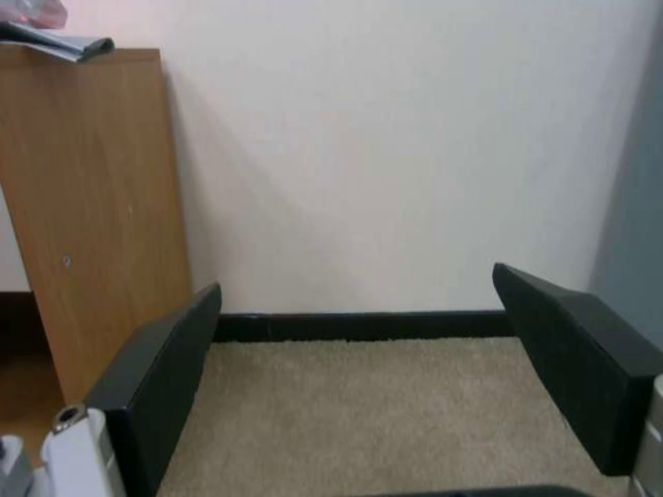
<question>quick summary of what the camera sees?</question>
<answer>Two black gripper fingers in front of a beige carpet and a pale wall with a black skirting, with a wooden panel on the left and a blue-grey surface on the right.</answer>
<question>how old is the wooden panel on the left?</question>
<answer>Can't tell from the photo</answer>
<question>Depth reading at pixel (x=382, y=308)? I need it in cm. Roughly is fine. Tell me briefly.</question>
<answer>It's 73 cm away.</answer>
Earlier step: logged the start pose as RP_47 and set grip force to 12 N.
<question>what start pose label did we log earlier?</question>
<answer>RP_47</answer>
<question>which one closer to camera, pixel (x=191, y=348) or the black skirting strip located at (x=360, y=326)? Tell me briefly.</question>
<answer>Pixel (x=191, y=348) is the nearer one.</answer>
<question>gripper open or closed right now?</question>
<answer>Open, jaws wide apart</answer>
